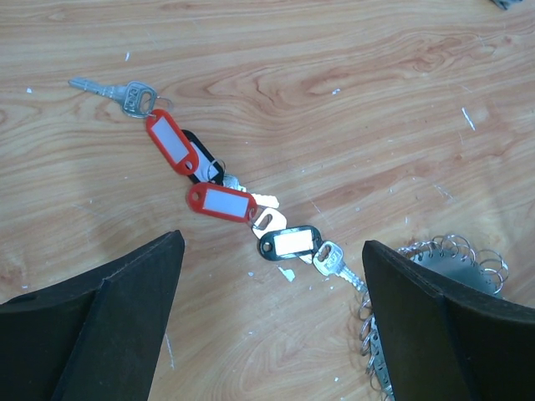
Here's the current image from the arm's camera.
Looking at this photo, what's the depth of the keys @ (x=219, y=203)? 8.9 inches
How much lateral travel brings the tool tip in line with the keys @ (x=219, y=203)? left 1.5 inches
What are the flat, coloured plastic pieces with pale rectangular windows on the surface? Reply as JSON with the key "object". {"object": "key tags"}
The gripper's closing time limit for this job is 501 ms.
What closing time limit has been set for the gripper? The gripper's closing time limit is 501 ms.
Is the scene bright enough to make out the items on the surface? Yes, the scene is evenly lit and the items are easy to make out.
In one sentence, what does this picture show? A wrist-camera view of several metal keys with red and black label tags lying on a wood-grain surface, with a grey object edged with metal rings at the lower right and two dark gripper fingers in the foreground.
